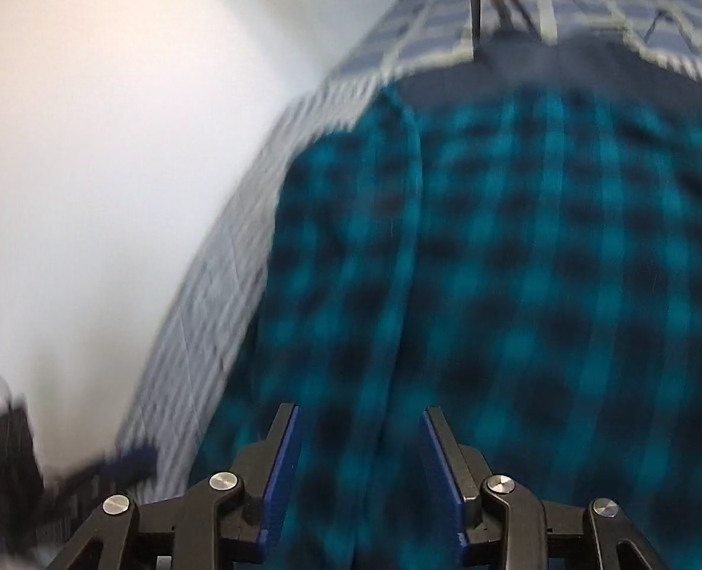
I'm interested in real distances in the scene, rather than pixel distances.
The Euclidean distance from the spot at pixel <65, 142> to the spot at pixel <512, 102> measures 23.4 inches.
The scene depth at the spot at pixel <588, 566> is 1.7 inches.
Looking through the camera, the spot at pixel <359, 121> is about 17.6 inches away.
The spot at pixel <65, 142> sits 14.8 inches from the camera.
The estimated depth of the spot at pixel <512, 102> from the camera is 13.2 inches.
